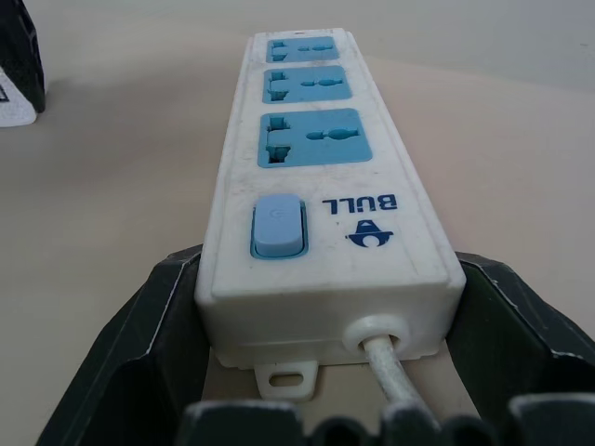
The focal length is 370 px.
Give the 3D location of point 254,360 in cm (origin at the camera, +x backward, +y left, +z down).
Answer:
(-8.6, 0.9, 3.3)

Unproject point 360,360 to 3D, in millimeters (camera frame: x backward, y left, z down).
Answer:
(-87, -16, 33)

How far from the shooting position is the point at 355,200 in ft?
0.289

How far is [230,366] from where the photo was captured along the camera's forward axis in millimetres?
87

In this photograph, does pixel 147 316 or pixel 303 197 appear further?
pixel 303 197

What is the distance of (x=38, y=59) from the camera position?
178 millimetres

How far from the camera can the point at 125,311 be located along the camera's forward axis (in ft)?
0.210

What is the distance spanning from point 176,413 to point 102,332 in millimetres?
19

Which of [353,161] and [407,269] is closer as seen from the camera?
[407,269]

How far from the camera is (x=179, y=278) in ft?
0.232

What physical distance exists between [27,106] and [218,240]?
17.1 cm

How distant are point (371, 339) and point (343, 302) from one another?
1.3 cm

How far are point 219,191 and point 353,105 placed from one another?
0.061 metres

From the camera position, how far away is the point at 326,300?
7.3 centimetres

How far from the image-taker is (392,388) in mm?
72

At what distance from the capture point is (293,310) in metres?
0.074

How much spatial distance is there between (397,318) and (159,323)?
0.047 m

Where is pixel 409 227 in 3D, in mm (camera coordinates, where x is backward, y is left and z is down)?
(-81, -26, 1)

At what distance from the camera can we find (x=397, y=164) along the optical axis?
0.099 m
